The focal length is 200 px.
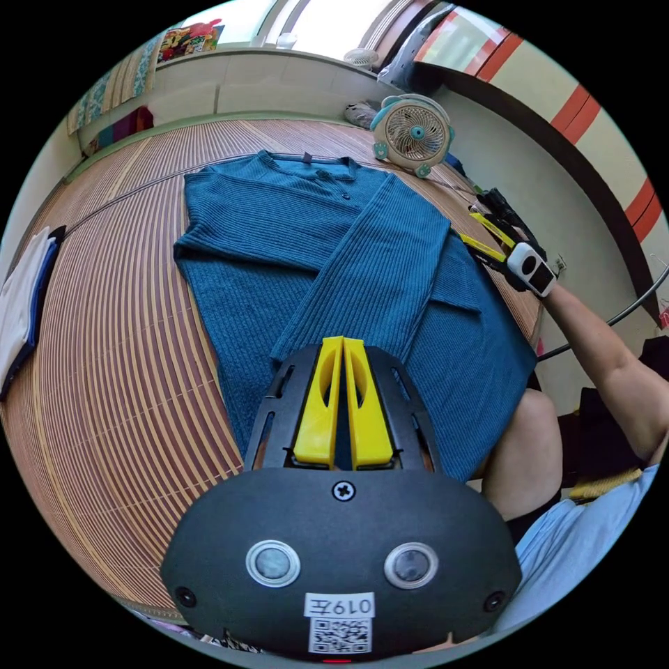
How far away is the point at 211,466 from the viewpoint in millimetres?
137

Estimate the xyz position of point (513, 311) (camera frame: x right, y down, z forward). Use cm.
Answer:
(48.7, -8.0, 41.4)

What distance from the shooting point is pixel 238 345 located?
171 millimetres

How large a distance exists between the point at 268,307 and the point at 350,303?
0.10m

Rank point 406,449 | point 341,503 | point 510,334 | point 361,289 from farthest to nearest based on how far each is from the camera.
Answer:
point 510,334
point 361,289
point 406,449
point 341,503

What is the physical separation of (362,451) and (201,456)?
0.550ft

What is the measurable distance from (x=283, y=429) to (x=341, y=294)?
0.20 meters

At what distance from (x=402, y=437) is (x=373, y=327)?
0.596ft

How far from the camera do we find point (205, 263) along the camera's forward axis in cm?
18.7

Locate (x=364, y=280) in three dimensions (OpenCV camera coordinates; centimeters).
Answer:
(3.6, -8.2, 25.9)

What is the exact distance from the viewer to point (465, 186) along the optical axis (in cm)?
88.4

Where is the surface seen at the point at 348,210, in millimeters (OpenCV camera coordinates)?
(19, -238, 314)

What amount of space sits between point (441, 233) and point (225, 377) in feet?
1.66

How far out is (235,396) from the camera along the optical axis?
15.0 cm

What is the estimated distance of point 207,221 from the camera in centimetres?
18.7

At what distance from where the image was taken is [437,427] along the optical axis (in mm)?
230

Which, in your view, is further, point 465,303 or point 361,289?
point 465,303

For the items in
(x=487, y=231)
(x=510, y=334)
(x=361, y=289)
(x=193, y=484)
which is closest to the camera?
(x=193, y=484)

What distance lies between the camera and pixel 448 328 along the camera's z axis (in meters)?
0.30

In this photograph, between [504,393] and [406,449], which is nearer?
[406,449]

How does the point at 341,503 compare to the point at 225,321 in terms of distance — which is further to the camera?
the point at 225,321

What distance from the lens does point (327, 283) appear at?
235 millimetres

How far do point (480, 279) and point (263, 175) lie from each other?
0.53 meters
